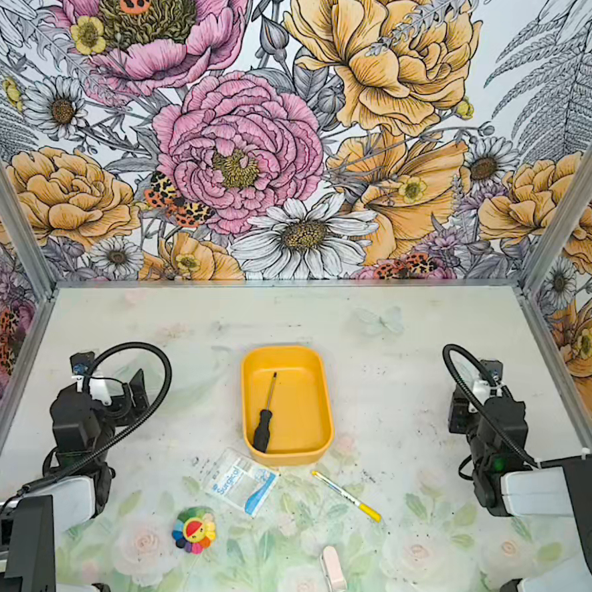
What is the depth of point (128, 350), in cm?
76.0
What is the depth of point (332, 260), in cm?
123.8
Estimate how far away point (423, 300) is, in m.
1.23
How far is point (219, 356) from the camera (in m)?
1.11
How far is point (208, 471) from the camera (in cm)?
92.7
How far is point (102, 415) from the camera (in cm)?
79.4
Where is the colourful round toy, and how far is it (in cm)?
(194, 530), 84.9 cm
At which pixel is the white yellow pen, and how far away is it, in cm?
(367, 510), 88.6 cm
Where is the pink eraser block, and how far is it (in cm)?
(336, 578), 79.1 cm
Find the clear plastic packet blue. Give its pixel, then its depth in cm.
(240, 481), 91.4 cm
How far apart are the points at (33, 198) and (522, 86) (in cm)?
99.0
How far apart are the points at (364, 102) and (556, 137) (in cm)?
38.9
